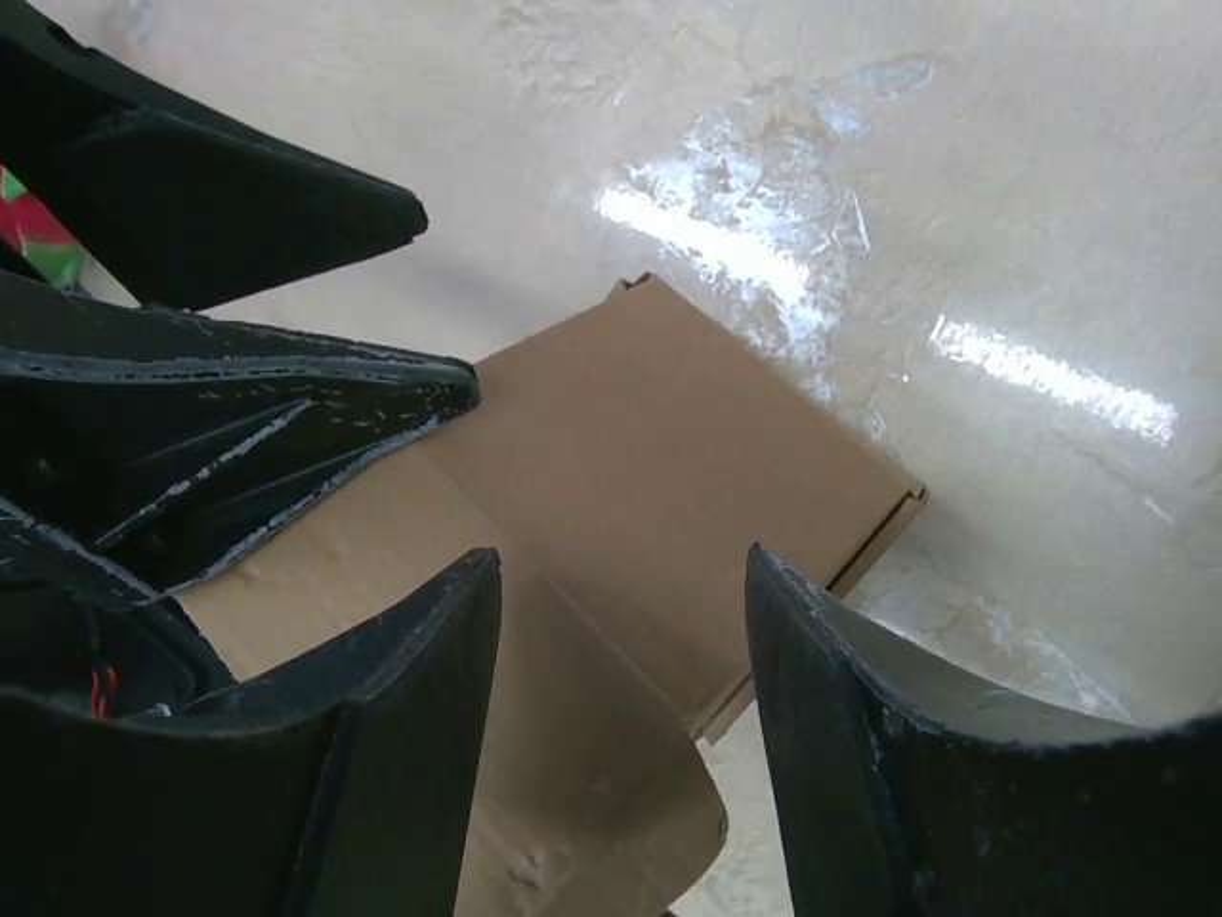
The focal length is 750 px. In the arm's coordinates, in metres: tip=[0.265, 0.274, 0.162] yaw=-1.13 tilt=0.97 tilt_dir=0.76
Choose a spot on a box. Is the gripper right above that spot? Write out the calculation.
Box: at (634, 449)
Going straight down, the gripper lands at: (665, 550)
Error right in the picture ~ -0.013 m
Error up in the picture ~ 0.024 m
Picture right, in the arm's axes = (cos(yaw), sin(yaw)) = (cos(-1.13), sin(-1.13)) = (0.427, -0.904)
Picture up, in the arm's axes = (-sin(yaw), cos(yaw)) = (0.904, 0.427)
Move = error right * picture right + error up * picture up = -0.013 * (0.427, -0.904) + 0.024 * (0.904, 0.427) = (0.016, 0.022) m
Goal = tip + move = (0.265, 0.274) + (0.016, 0.022) = (0.281, 0.296) m
Distance to move = sqrt(0.016**2 + 0.022**2) = 0.027 m
Lined up (within 0.02 m)? 0.027 >= 0.02, so no
